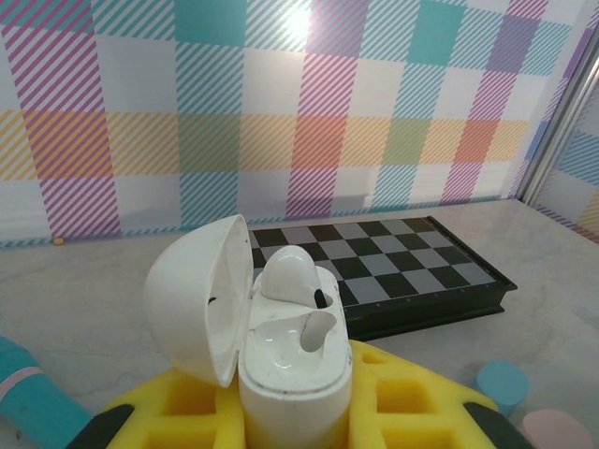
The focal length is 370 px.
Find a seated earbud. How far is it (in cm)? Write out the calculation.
Location: (290, 276)
Edges: (263, 268), (319, 280)
Apparent size = √((319 - 263)² + (280 - 268)²) = 57 px
Physical size ≈ 1.3 cm
Distance = focal length · physical size / apparent size = 370 · 1.3 / 57 = 8.4 cm
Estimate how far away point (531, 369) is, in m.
0.40
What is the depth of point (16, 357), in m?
0.29
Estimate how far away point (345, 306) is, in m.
0.39
